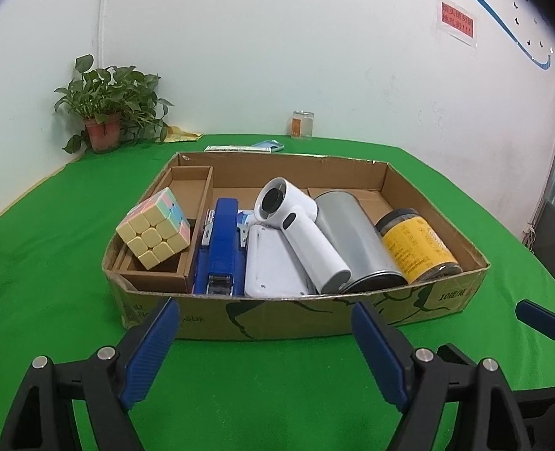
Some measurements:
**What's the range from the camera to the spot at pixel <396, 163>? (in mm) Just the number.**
817

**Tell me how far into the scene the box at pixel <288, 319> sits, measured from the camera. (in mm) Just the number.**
220

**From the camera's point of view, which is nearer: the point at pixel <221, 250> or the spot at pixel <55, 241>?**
point at pixel <221, 250>

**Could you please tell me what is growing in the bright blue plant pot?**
A leafy green plant, but its pot is reddish-brown.

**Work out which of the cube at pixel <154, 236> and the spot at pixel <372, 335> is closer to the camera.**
spot at pixel <372, 335>

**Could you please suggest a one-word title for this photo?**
Assortment

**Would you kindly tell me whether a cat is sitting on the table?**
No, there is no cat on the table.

